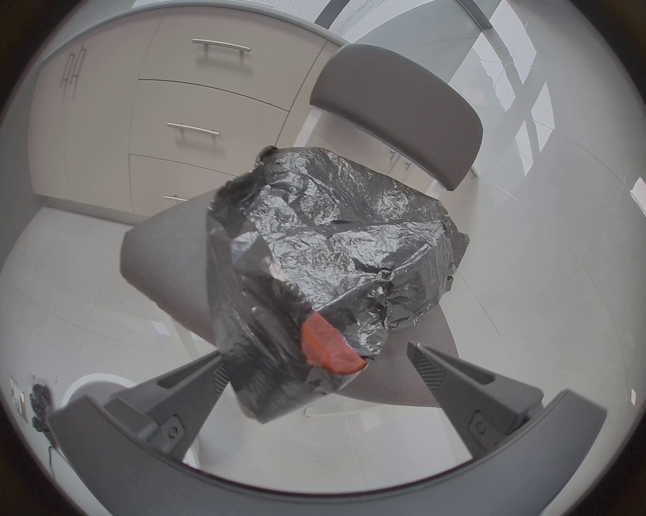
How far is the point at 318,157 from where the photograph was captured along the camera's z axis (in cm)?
23.6

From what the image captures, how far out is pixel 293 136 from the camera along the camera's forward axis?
0.413 m

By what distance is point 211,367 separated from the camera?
0.203 feet

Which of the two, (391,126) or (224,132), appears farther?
(224,132)

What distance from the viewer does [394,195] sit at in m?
0.252

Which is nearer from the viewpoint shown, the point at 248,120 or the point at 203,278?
the point at 203,278

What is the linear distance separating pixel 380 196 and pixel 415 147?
0.634ft

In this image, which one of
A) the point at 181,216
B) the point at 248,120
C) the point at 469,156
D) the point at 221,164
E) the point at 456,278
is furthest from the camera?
the point at 456,278

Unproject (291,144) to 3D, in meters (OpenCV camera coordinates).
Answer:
(-0.089, -0.317, 0.429)

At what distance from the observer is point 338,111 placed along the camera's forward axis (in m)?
0.294

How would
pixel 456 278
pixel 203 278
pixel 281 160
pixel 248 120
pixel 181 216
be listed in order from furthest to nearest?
pixel 456 278 > pixel 248 120 > pixel 281 160 > pixel 181 216 > pixel 203 278

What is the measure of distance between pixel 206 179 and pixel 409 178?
68.6 centimetres

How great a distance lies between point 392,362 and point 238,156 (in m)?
0.557

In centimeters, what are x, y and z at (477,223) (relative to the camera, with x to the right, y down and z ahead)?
(65.8, -14.8, 58.1)

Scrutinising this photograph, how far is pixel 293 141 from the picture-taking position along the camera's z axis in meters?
0.423

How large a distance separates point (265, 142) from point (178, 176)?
11.35 inches

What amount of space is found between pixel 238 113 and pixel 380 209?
43.5 centimetres

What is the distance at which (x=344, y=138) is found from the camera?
1.453 feet

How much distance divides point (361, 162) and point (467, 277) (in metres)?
0.629

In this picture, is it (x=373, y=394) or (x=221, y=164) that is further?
(x=221, y=164)

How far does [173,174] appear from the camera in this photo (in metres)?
0.387

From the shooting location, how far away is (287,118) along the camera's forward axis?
37.5 cm

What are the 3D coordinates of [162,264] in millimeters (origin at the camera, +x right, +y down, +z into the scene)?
(-105, 4, 89)
